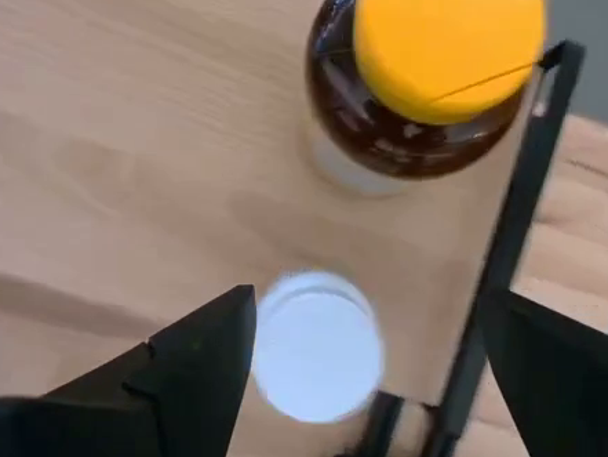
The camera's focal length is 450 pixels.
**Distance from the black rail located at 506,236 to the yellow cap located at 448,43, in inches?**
5.4 inches.

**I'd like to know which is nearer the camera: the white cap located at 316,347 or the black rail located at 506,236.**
The white cap.

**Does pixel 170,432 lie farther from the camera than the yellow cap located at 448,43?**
No.

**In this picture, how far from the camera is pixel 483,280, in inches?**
8.7 inches.

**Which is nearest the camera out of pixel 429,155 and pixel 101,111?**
Pixel 429,155.

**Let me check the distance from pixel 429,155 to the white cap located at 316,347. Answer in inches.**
2.9 inches.

